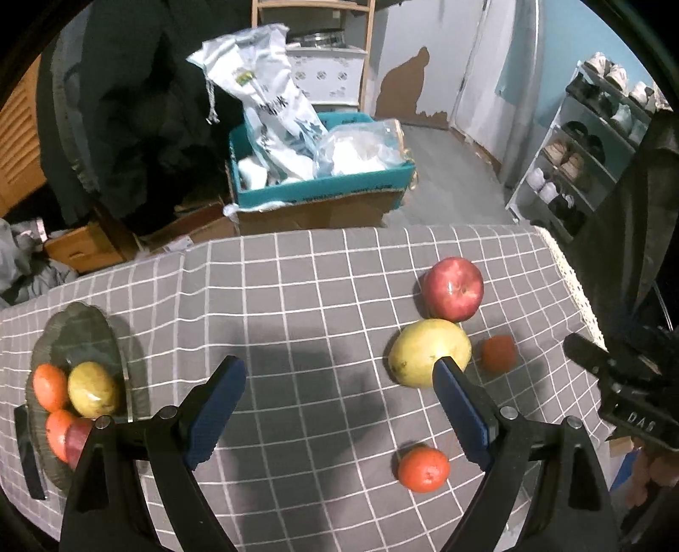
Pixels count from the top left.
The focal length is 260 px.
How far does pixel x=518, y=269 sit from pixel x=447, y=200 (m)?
The 3D distance between pixel x=447, y=200 and pixel x=518, y=269 comes to 0.797 m.
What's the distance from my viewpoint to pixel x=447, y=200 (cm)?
In camera coordinates, pixel x=447, y=200 has a depth of 103.2 cm.
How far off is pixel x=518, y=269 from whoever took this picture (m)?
Pixel x=518, y=269 appears at a camera distance of 0.344 m.
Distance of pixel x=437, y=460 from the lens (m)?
Pixel x=437, y=460 lies at roughly 0.174 m from the camera.
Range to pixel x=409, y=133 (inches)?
The distance between the lens and pixel x=409, y=133 is 54.7 in.
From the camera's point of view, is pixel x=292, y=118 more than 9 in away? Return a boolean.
True
